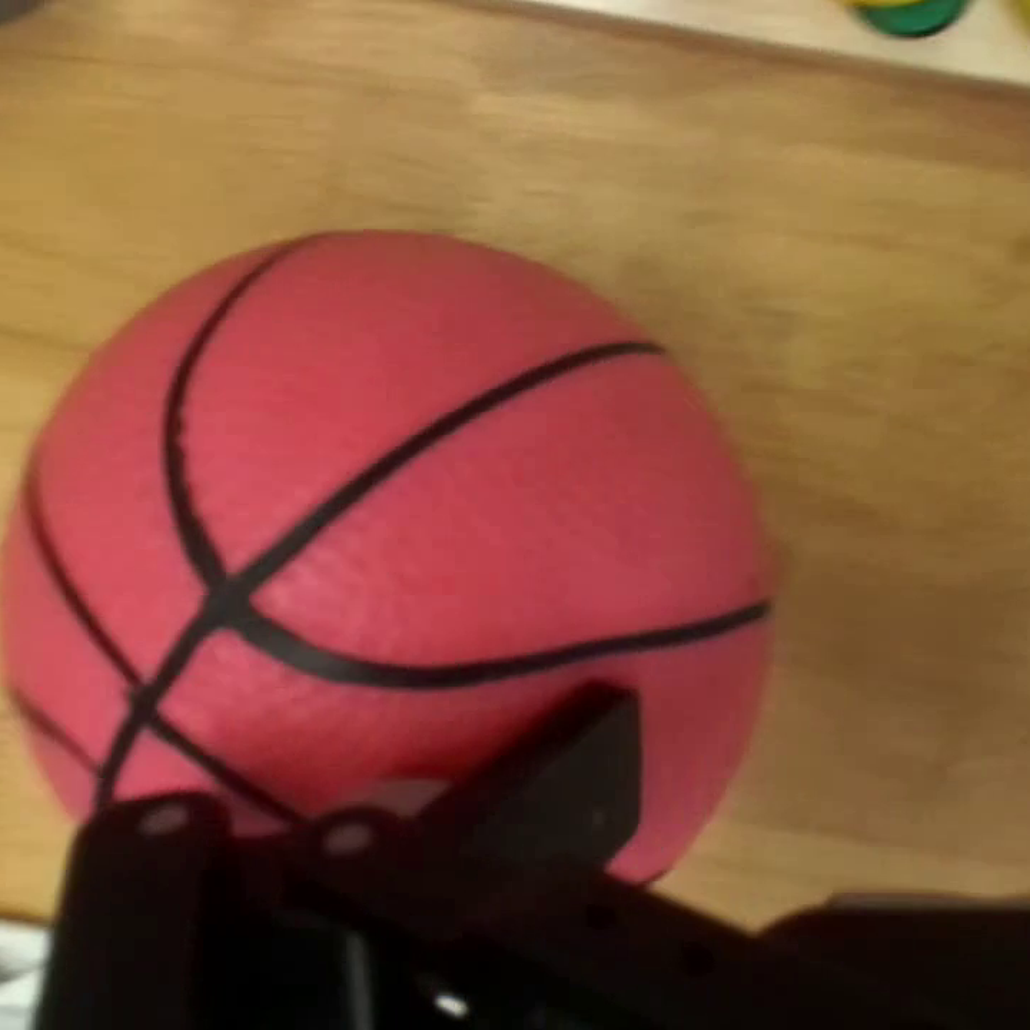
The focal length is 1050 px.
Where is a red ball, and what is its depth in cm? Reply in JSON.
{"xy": [384, 512], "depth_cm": 12.4}
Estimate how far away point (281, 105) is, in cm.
21.2
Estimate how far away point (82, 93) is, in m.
0.212
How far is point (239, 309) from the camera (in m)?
0.134
